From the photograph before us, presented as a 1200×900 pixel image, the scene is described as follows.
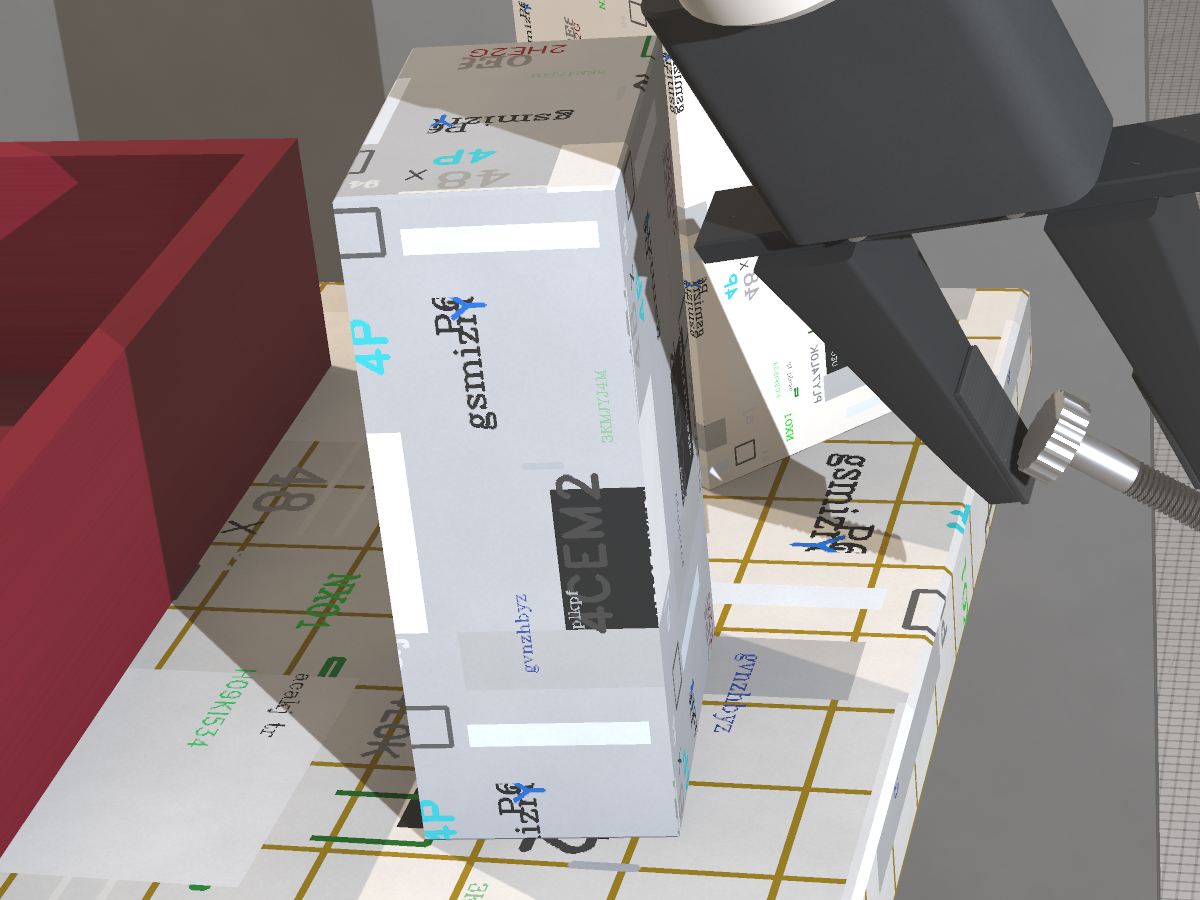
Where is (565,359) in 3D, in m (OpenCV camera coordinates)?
(-0.007, -0.019, 0.625)

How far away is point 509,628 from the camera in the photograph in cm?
65.6

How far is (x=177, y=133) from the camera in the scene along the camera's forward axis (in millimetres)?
1335

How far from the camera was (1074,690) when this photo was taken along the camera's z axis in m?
1.357

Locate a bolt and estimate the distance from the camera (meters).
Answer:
(1099, 460), 0.626 meters

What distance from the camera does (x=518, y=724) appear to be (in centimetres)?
66.7

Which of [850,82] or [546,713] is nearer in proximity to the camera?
[850,82]

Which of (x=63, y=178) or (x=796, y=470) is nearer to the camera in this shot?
(x=796, y=470)

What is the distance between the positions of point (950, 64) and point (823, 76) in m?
0.025

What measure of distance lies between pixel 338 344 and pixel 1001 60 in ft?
1.438

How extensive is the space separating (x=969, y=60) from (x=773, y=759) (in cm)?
22.3

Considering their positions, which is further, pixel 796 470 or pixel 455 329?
pixel 796 470

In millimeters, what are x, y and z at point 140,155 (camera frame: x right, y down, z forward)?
(-137, -88, 893)

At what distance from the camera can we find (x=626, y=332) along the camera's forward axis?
0.620 m

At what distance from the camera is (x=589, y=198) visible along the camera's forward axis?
60.7 centimetres

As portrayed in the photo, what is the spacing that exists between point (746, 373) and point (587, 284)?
0.684 ft

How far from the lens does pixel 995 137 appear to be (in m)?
0.544

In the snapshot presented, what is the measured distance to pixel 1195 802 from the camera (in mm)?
2037
